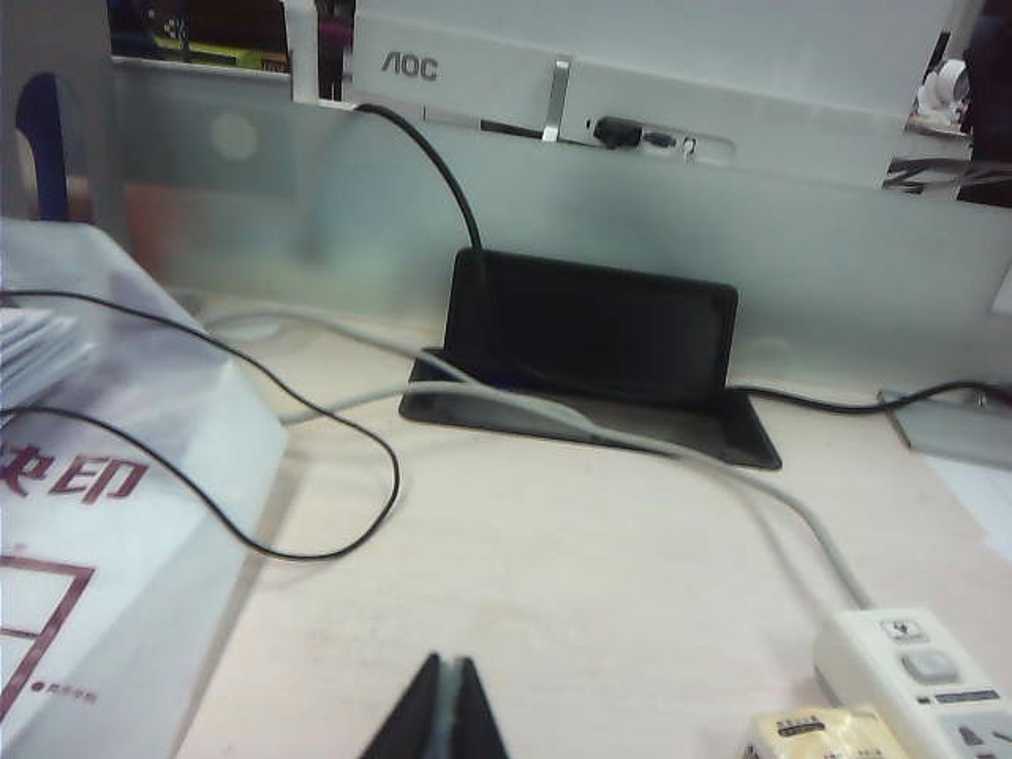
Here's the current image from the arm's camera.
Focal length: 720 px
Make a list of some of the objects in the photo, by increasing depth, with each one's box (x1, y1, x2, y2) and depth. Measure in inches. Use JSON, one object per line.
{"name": "white power strip", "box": [814, 609, 1012, 759], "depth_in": 11.1}
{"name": "white plastic bag", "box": [0, 220, 285, 759], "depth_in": 11.5}
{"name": "black cable", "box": [356, 103, 484, 253], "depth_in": 20.7}
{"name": "black cable", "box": [727, 380, 1012, 416], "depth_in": 24.0}

